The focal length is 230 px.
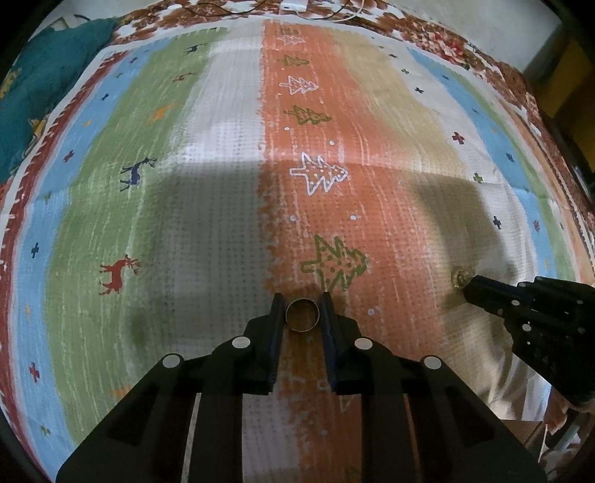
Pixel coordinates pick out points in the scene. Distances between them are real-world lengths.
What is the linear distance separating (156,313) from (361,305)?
4.78 inches

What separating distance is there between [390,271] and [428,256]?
3.7 centimetres

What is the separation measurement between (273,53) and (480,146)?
0.313 meters

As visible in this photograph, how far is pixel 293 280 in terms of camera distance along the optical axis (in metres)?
0.130

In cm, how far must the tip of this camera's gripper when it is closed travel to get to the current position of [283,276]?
2.0

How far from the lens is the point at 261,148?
160mm

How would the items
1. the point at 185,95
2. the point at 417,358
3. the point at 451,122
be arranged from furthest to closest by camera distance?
the point at 451,122 > the point at 185,95 > the point at 417,358

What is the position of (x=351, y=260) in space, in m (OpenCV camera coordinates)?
(0.031, 0.009, 0.140)

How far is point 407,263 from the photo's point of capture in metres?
0.145

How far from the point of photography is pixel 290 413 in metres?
0.100

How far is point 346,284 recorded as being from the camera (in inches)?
5.27

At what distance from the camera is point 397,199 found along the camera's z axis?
163 mm

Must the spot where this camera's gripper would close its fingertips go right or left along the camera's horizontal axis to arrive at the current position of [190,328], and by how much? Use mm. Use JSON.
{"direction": "left", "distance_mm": 61}

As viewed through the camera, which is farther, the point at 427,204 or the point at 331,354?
the point at 427,204

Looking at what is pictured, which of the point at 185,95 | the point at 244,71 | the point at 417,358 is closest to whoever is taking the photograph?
the point at 417,358

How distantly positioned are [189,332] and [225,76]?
0.255 metres

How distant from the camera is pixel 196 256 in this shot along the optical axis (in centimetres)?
12.6

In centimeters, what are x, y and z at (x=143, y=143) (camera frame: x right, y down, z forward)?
(-13.7, -8.9, 14.9)

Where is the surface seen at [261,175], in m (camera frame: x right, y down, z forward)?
(-0.027, -0.048, 0.152)

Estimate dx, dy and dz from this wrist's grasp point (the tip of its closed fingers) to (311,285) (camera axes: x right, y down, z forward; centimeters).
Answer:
(0.6, -1.2, 0.0)

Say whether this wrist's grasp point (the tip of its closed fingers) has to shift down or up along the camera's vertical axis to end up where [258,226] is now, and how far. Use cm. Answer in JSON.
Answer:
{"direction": "up", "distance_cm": 4.6}

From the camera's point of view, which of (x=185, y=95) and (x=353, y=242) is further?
(x=185, y=95)

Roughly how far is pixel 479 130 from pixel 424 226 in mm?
268

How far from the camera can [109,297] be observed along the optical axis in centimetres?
10.5

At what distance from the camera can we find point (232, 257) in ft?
0.425

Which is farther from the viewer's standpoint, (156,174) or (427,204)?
(427,204)

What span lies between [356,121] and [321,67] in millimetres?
118
